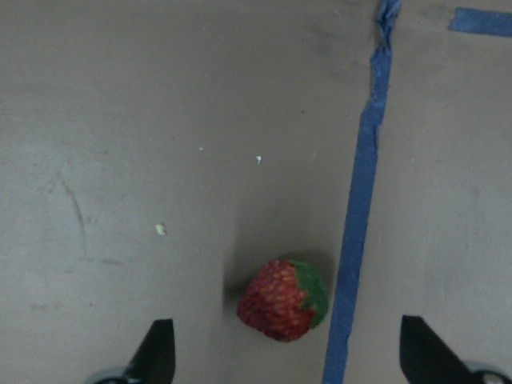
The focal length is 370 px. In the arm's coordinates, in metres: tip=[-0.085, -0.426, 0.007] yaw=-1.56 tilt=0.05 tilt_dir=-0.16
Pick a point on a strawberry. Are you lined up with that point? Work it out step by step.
Strawberry: at (285, 300)
Going straight down, the gripper lands at: (285, 326)
Offset right in the picture ≈ 0.000 m
Offset up in the picture ≈ 0.015 m
Picture right, in the arm's axes = (cos(yaw), sin(yaw)) = (cos(-1.56), sin(-1.56)) = (0.011, -1.000)
Picture up, in the arm's axes = (-sin(yaw), cos(yaw)) = (1.000, 0.011)
Move = offset right * picture right + offset up * picture up = 0.000 * (0.011, -1.000) + 0.015 * (1.000, 0.011) = (0.015, 0.000) m
New position = tip + move = (-0.085, -0.426) + (0.015, 0.000) = (-0.070, -0.426) m
Length of the move = sqrt(0.015^2 + 0.000^2) = 0.015 m
Lined up (within 0.02 m)? 0.015 < 0.02, so yes
